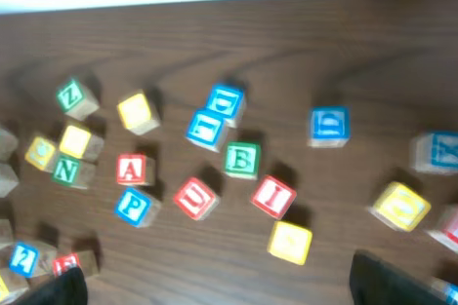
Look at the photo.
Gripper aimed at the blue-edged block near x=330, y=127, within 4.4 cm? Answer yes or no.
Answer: No
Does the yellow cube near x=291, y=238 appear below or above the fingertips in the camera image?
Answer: Above
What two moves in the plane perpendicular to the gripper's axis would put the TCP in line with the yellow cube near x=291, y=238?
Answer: 7.2 cm to the right, then 10.0 cm down
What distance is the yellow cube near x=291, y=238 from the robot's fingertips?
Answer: 19.9 cm
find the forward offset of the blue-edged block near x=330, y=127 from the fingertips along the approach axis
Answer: 20.4 cm
